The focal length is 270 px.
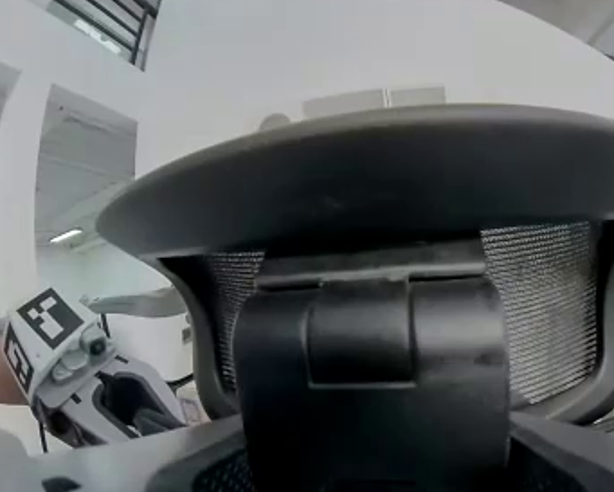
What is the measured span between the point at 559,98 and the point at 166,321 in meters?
2.345

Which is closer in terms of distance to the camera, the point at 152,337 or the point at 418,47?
the point at 152,337

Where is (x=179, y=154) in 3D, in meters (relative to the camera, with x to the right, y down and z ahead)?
(-0.849, -0.598, 1.797)

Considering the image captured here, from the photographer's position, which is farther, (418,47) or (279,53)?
(279,53)

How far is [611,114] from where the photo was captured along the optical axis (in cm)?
91.5

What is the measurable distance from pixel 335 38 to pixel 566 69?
4.622 ft

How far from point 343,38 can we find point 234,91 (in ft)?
2.334

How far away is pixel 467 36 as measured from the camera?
48.23 inches

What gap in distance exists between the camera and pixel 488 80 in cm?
117.7

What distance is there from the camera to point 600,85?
943 mm

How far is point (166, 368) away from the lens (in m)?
1.122

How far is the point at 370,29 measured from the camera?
4.595 feet

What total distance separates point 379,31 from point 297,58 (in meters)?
0.495

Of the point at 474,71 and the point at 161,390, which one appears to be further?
the point at 474,71

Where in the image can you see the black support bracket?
(377,388)

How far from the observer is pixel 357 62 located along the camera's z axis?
1407 mm

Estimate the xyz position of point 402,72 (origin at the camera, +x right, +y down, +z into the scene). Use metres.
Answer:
(0.462, -0.965, 1.324)

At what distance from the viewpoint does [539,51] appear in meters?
1.088
